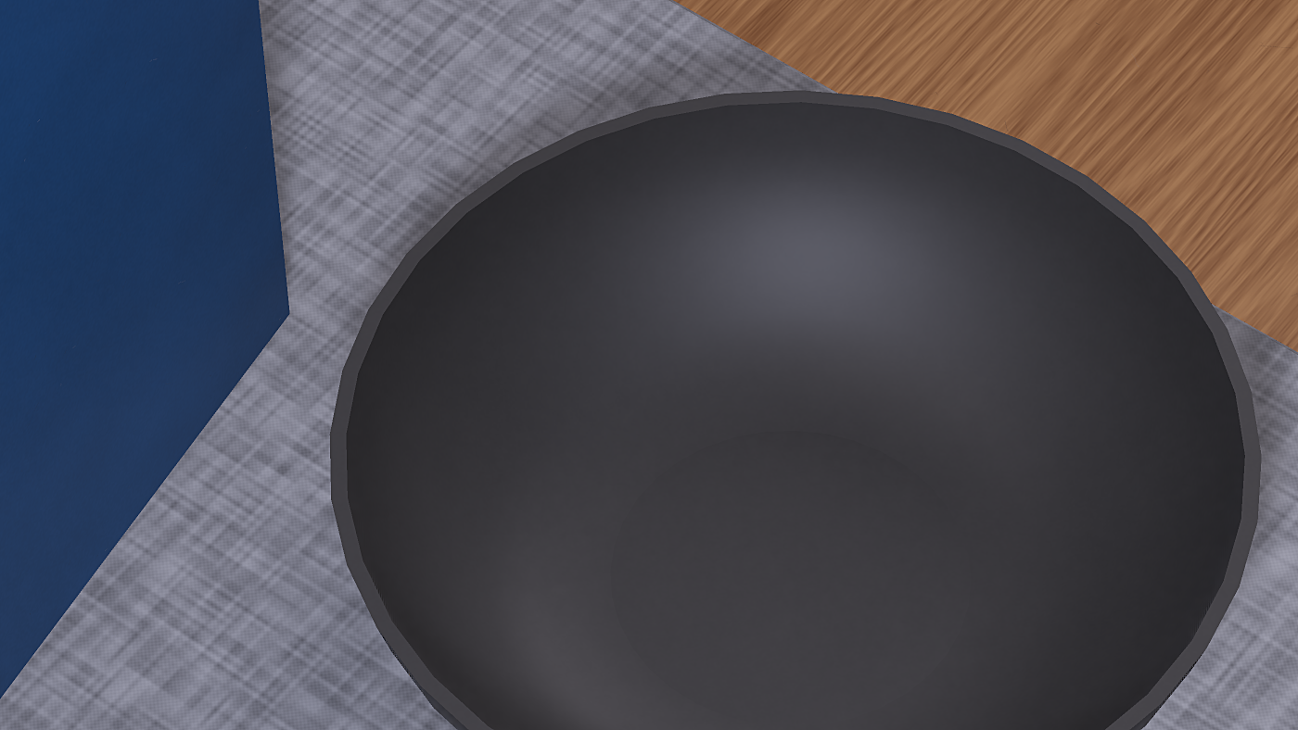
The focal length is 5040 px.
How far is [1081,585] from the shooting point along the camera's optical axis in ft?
3.096

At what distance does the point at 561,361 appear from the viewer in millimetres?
970

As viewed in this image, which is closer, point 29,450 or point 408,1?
point 29,450

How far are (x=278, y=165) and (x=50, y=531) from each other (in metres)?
0.118

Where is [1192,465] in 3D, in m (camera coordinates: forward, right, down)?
(0.937, 0.101, 0.019)

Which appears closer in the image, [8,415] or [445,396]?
[8,415]

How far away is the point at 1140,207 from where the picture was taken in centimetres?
216.2

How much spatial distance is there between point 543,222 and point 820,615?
9.3cm

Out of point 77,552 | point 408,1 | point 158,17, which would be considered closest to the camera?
point 158,17

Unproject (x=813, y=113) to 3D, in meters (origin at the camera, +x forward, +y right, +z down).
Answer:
(0.970, 0.032, -0.048)

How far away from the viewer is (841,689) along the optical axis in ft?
3.072

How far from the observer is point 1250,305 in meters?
2.129

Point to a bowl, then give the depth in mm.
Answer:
(795,434), 972 mm

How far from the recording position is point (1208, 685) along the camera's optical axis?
94.1cm

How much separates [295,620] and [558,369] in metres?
0.071

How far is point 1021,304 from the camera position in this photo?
97.0cm

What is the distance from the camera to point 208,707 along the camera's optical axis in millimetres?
939

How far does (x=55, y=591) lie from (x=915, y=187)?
0.599 feet
